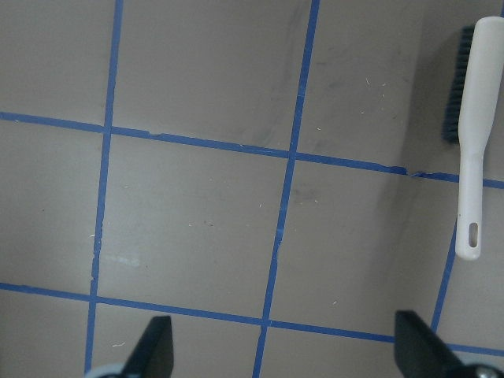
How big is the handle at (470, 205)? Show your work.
Real span ≈ 12.1 cm
Edge pixels: (467, 259), (473, 154)
Apparent span = √((473 − 467)² + (259 − 154)²) = 105 px
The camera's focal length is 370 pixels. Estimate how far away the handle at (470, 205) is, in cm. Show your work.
Distance from the camera = focal length × real span ÷ apparent span = 370 × 12.1 ÷ 105 = 42.6 cm
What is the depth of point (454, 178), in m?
0.484
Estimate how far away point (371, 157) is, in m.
0.481
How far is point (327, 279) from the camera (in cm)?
50.8
